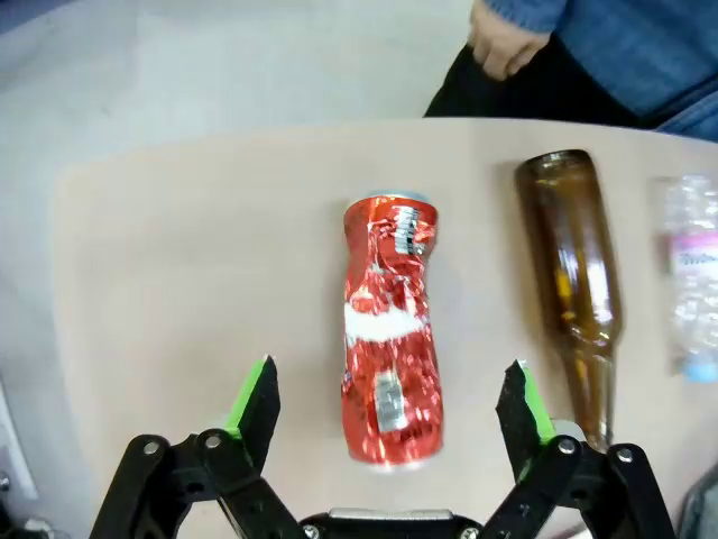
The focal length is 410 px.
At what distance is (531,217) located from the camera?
22.8 centimetres

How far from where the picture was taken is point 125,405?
8.33 inches

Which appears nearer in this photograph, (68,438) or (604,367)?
(604,367)

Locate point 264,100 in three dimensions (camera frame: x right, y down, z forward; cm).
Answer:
(-27.9, -51.4, 110.1)

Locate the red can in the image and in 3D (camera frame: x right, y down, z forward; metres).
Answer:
(389, 338), at (0.015, 0.030, 0.192)

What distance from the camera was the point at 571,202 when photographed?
0.208 metres

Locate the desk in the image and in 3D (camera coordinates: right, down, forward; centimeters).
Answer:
(203, 282), at (-9.0, 0.4, 22.4)

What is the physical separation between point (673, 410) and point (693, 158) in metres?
0.243

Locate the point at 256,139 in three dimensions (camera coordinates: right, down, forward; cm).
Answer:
(-6.3, -8.3, 23.4)

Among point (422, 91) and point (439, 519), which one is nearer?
point (439, 519)

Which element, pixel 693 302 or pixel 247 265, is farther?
pixel 693 302

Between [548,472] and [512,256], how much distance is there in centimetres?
18.9

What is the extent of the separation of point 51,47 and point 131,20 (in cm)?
34.7

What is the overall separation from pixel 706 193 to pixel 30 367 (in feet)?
4.844

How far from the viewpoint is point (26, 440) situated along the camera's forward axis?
2.896 ft

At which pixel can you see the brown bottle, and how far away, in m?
[572,271], 0.209 m

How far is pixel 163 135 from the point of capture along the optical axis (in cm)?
105.6

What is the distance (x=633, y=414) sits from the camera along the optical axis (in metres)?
0.264

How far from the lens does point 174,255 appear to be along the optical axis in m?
0.222

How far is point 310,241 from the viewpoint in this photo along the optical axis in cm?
23.5
